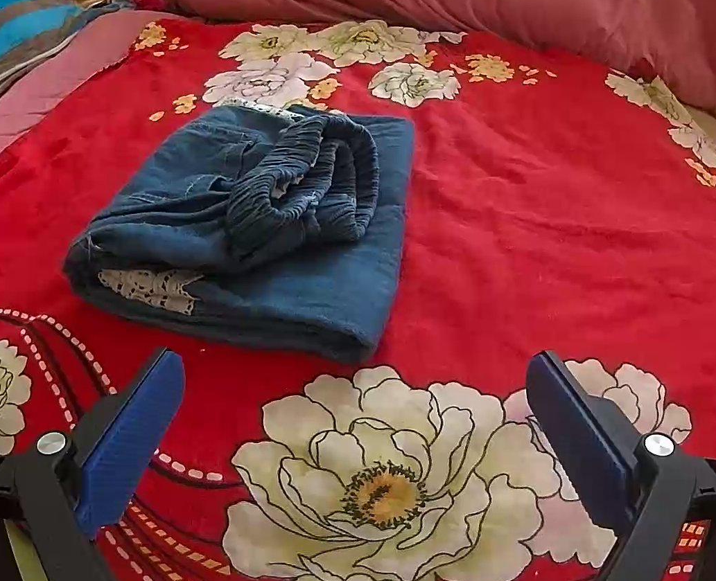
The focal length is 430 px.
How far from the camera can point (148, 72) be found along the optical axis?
1.660ft

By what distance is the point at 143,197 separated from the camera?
0.756ft

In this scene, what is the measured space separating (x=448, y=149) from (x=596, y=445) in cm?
31.2

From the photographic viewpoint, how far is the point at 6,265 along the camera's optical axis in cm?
25.3

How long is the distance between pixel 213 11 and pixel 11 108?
436 mm

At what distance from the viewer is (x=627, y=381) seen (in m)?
0.18

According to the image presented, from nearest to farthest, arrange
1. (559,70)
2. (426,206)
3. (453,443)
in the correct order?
(453,443) → (426,206) → (559,70)

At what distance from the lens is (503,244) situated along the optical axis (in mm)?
262

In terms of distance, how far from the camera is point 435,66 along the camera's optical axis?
0.47 metres

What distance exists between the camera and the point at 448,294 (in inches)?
9.17

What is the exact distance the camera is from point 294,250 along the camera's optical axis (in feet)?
0.76

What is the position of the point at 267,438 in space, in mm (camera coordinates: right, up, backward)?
(-39, -65, -175)

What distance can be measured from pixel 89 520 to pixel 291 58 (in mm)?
556

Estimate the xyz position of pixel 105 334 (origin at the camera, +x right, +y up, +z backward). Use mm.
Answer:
(-144, -29, -212)

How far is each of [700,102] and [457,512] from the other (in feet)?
2.21

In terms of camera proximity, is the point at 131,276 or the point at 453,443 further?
the point at 131,276

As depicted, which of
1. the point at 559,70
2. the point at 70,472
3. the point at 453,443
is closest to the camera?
the point at 70,472

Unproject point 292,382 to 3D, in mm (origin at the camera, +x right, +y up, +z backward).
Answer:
(-30, -44, -196)

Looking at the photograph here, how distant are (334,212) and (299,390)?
102 mm

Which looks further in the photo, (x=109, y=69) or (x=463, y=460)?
(x=109, y=69)

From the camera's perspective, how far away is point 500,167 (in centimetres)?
32.4

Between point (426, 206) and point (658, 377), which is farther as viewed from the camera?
point (426, 206)

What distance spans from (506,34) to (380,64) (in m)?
0.22
